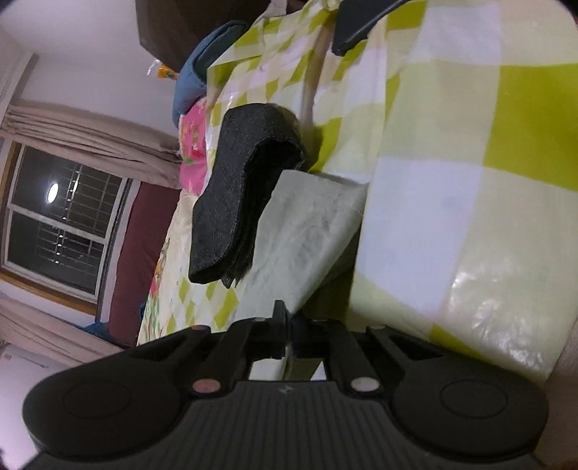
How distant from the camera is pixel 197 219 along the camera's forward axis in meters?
0.40

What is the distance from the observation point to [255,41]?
46.5 centimetres

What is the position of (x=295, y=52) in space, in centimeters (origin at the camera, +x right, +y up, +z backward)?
(1.6, 28.1, -32.9)

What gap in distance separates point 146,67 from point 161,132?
24.80 inches

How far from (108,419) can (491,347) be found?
0.10 metres

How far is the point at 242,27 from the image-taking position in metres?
0.51

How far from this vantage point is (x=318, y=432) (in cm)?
4.2

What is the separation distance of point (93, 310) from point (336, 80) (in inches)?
114.12

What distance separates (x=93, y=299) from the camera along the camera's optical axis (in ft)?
7.31

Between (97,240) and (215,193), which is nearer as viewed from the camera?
(215,193)

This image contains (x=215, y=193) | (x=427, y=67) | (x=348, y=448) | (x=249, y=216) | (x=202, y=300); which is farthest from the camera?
(x=202, y=300)

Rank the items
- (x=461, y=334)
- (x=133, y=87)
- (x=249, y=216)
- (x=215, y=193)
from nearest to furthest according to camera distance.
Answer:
1. (x=461, y=334)
2. (x=249, y=216)
3. (x=215, y=193)
4. (x=133, y=87)

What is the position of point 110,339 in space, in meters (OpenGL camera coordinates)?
(-1.703, -0.958, -2.117)

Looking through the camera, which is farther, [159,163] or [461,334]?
[159,163]

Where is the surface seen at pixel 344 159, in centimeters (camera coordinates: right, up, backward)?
(4.5, 6.2, -19.4)

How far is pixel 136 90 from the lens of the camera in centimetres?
180.4

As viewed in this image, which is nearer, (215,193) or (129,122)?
(215,193)

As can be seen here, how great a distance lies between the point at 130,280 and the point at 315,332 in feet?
8.03

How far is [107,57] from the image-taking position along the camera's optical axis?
151.7 cm

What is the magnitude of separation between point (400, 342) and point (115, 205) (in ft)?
8.46

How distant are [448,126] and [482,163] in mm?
22

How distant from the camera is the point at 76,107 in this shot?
64.52 inches

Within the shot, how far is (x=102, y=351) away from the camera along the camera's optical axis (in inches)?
78.83
